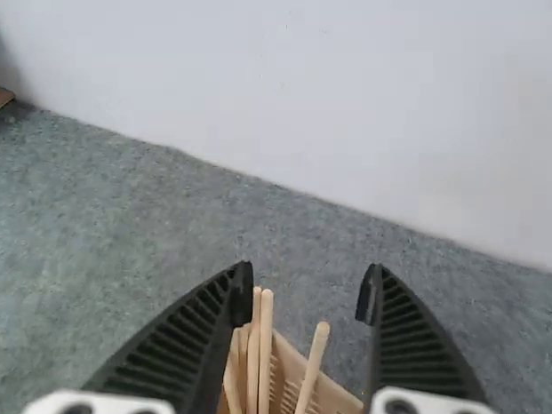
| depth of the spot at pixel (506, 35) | 0.257 m |
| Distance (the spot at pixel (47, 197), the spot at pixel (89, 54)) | 0.156 m |
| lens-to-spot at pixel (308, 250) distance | 0.400 m |
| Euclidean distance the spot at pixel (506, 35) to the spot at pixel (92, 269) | 0.385 m |
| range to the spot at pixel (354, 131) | 0.358 m |
